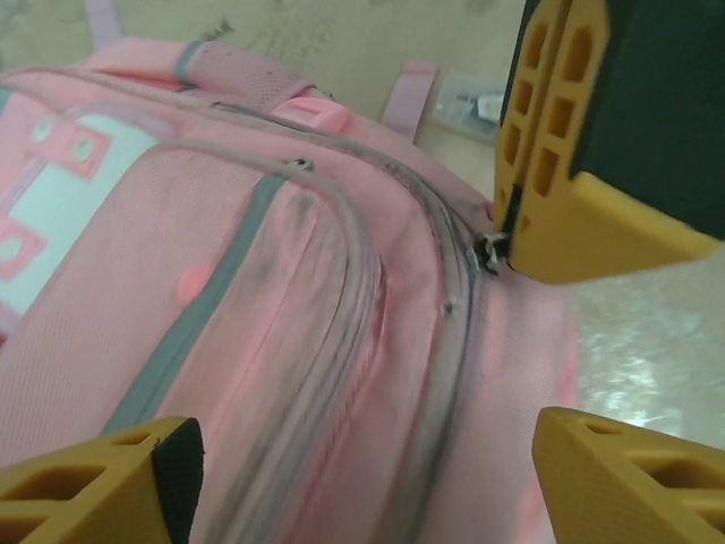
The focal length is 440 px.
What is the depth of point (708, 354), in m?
0.25
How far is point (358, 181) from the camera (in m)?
0.16
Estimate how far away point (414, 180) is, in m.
0.15
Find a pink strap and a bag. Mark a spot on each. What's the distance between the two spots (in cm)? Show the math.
Pink strap: pixel (406, 102), depth ≈ 33.1 cm
Bag: pixel (232, 254), depth ≈ 14.9 cm
Offset across the image ≈ 14.3 cm
Depth offset = 33.1 - 14.9 = 18.2 cm
Distance = √(offset across the image² + depth offset²) = √(14.3² + 18.2²) = 23.1 cm
